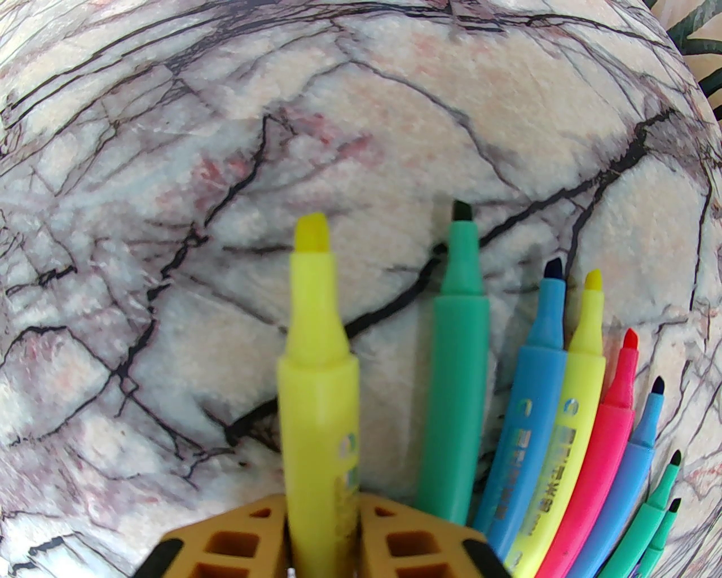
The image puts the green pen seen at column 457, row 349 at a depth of 8.5 centimetres.
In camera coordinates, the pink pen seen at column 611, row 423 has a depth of 8.5 centimetres.
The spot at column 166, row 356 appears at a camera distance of 9.8 centimetres.
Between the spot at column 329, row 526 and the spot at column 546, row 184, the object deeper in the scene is the spot at column 546, row 184.
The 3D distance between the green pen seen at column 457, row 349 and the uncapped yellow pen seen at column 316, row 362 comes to 3.8 centimetres.
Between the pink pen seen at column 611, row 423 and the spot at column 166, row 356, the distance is 13.5 centimetres.
